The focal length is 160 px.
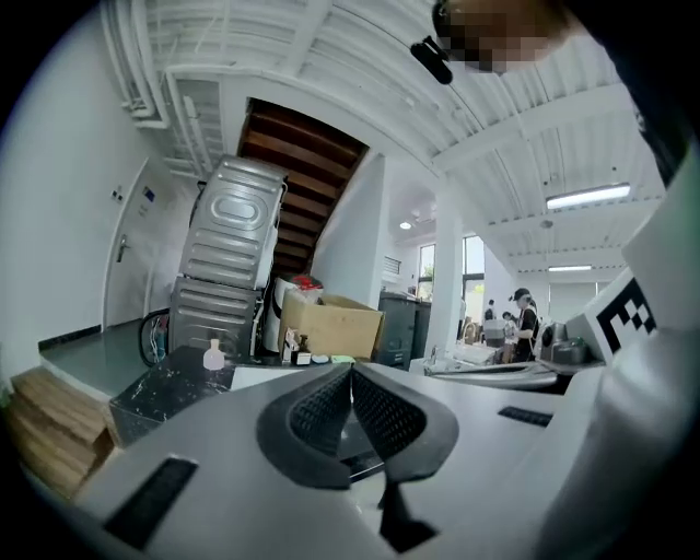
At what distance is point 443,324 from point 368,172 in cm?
182.1

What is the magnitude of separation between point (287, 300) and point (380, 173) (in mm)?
1440

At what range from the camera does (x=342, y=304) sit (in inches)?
56.79

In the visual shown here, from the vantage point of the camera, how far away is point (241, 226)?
86.3 cm

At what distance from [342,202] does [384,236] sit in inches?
38.23

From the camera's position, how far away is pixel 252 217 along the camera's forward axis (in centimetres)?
89.5

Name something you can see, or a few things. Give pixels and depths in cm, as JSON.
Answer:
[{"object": "bottle", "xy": [216, 356], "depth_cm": 46.9}]

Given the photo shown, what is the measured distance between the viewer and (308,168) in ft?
5.22

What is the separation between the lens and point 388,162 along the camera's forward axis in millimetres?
1421

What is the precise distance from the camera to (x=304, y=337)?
737mm

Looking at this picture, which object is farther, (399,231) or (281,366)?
(399,231)

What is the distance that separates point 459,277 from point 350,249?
1196 mm

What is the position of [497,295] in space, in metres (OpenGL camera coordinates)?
(4.480, -0.462, -4.032)

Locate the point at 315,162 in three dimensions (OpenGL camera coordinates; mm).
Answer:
(-364, 1263, -1520)

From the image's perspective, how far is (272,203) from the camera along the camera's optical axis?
0.96 m

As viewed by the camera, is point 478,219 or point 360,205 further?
point 478,219

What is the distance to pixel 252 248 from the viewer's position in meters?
0.90

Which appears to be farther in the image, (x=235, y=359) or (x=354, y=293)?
(x=354, y=293)
